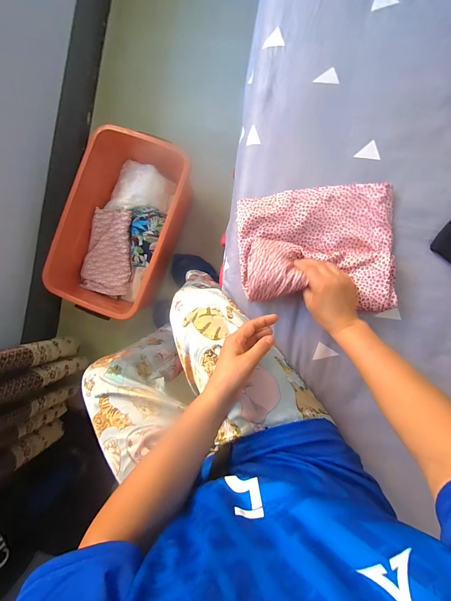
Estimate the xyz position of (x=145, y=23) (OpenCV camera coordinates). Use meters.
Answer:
(-0.307, -1.068, 1.107)

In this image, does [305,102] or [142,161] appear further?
[142,161]

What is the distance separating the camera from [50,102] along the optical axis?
876mm

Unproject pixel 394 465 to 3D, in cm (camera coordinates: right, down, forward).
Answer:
(28.6, 28.0, 48.9)

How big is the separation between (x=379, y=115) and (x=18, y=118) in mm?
915

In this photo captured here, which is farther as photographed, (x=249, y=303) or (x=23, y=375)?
(x=23, y=375)

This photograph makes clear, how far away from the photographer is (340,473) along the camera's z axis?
406 mm

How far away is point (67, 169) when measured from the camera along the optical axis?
1000mm

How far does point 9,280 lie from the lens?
0.842 m

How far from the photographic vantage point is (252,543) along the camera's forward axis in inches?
10.59

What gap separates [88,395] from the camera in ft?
1.909

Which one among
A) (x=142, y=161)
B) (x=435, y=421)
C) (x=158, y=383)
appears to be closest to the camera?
(x=435, y=421)

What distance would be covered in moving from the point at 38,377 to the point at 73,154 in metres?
0.771

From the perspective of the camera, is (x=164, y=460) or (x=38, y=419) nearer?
(x=164, y=460)

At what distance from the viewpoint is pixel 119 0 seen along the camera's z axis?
3.516 ft

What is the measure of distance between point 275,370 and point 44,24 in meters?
1.112

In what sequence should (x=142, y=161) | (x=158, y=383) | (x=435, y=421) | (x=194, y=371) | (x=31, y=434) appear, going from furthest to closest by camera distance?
(x=142, y=161)
(x=31, y=434)
(x=158, y=383)
(x=194, y=371)
(x=435, y=421)

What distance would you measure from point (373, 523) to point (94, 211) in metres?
0.990

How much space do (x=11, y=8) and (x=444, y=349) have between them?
123.6 cm

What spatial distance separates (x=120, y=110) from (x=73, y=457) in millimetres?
1324

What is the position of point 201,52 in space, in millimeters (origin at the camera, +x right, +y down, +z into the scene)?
(-100, -1036, 1199)

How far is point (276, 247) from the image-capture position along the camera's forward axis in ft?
1.662

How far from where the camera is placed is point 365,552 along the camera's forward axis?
22.9 cm
